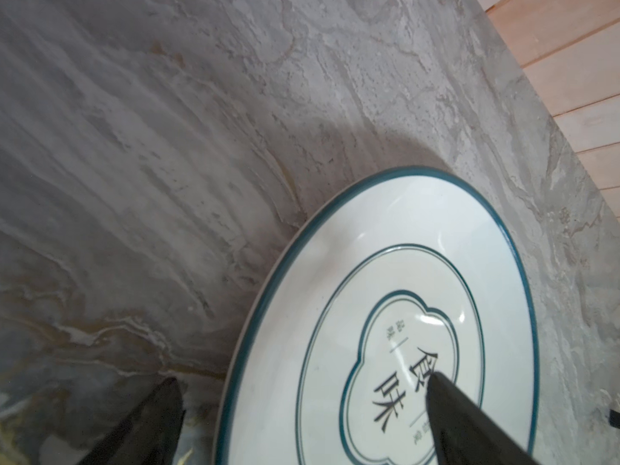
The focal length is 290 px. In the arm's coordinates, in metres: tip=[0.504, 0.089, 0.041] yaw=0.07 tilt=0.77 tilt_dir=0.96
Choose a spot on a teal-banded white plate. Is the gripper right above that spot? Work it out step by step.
Teal-banded white plate: at (394, 296)
Where the gripper would land: (283, 371)
Error right in the picture ≈ 0.063 m
Error up in the picture ≈ 0.022 m
Picture right, in the arm's axes = (cos(yaw), sin(yaw)) = (cos(0.07), sin(0.07)) = (0.998, 0.070)
Picture up, in the arm's axes = (-sin(yaw), cos(yaw)) = (-0.070, 0.998)
Move = error right × picture right + error up × picture up = 0.063 × (0.998, 0.070) + 0.022 × (-0.070, 0.998) = (0.061, 0.026) m
Target = tip + move = (0.504, 0.089) + (0.061, 0.026) = (0.565, 0.115) m
Distance to move = √(0.061² + 0.026²) = 0.066 m
Lined up (within 0.02 m)? 0.066 ≥ 0.02, so no
